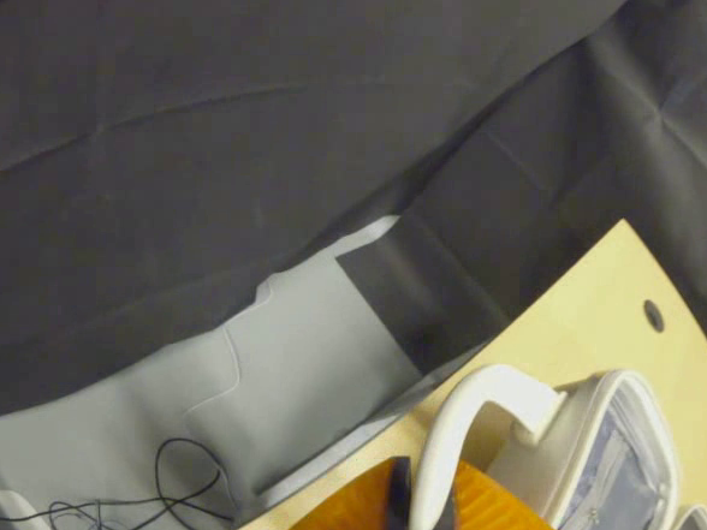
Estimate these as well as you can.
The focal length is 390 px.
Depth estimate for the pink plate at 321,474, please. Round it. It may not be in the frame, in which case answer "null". null
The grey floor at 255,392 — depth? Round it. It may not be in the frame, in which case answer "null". approximately 111cm
